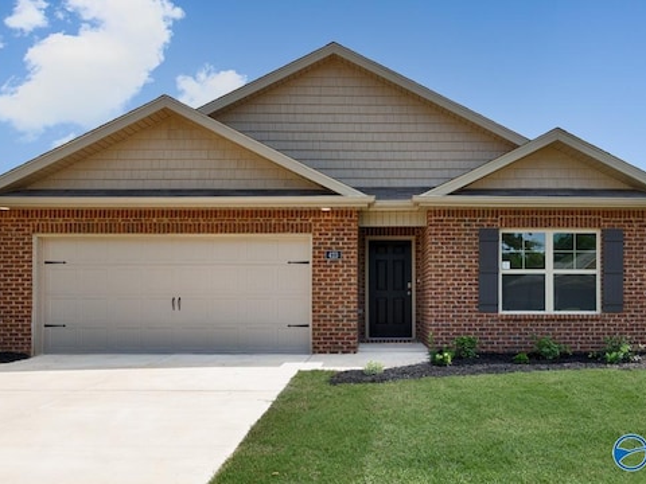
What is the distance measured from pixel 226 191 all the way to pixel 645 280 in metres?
7.91

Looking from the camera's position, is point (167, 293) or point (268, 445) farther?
point (167, 293)

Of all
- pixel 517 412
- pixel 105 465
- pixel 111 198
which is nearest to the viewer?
pixel 105 465

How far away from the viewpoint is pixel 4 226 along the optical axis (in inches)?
452

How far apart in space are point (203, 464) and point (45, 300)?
306 inches

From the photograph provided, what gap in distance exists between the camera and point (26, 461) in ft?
17.1

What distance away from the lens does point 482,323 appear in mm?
11132

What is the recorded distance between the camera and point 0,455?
541 cm

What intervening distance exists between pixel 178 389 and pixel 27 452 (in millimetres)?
2820

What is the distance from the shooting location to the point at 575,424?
6.17 m

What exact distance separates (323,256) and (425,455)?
6251mm

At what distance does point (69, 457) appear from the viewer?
532 cm

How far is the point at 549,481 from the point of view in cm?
472

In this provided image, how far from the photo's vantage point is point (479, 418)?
636 centimetres

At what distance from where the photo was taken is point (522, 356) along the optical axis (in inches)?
400

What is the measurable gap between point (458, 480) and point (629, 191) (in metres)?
8.68

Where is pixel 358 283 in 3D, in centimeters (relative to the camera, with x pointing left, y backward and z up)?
(-72, -1236, -83)

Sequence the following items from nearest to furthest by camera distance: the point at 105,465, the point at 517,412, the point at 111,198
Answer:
the point at 105,465, the point at 517,412, the point at 111,198

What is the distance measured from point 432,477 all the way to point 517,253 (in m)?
7.27

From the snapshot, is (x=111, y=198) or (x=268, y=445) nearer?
(x=268, y=445)

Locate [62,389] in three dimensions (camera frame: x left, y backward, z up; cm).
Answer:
(352, -826, -199)

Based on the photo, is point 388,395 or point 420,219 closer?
point 388,395

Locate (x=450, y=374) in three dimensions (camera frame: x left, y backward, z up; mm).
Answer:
(-1840, -8848, -1917)
